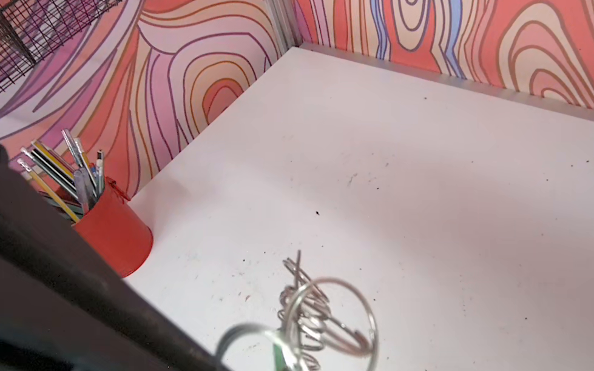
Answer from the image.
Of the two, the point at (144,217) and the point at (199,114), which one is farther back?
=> The point at (199,114)
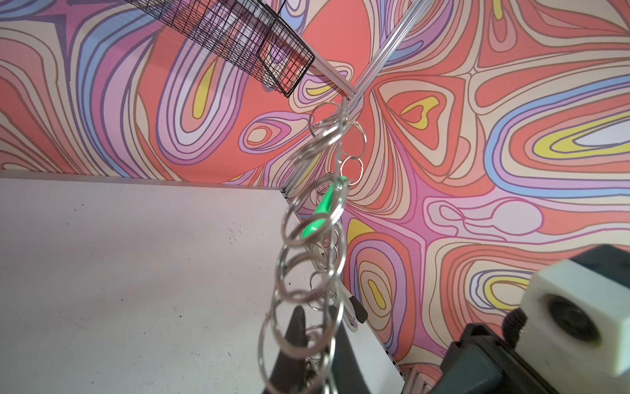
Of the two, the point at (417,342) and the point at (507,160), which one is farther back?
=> The point at (417,342)
